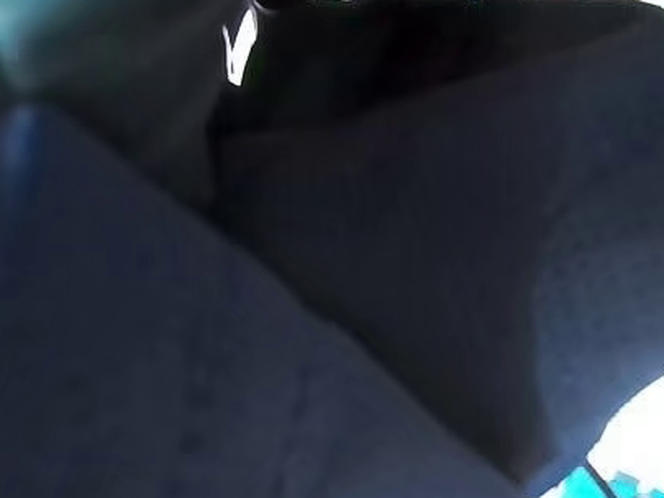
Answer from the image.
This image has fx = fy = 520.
Operator: How far is it from the surface at <579, 77> over to the surface at <33, 248>? Tell me briefly.
Robot: About 7.6 cm, straight-line.
Operator: distance camera the surface at <579, 77>
Tell me briefly.
Robot: Around 7.7 cm.
Operator: Tell me if the surface at <33, 248> is nearer to the camera than 2.7 cm. True or false?
Robot: False
Operator: I'd like the distance from the camera to the surface at <127, 162>. Tell me briefly.
Robot: The camera is 6.1 cm from the surface at <127, 162>.
Operator: How far into the scene is the surface at <459, 141>, counting from the camera? Tell me briefly.
Robot: I'd say 7.7 cm.
Operator: What's the distance to the surface at <181, 392> from the camera position? Tell me briefly.
Robot: That's 6.3 cm.
Operator: At what distance from the camera does the surface at <302, 459> appear? Tell me briefly.
Robot: The surface at <302, 459> sits about 7.2 cm away.
Operator: How far is the surface at <459, 141> from the surface at <127, 162>? Tell me briefly.
Robot: About 4.6 cm.
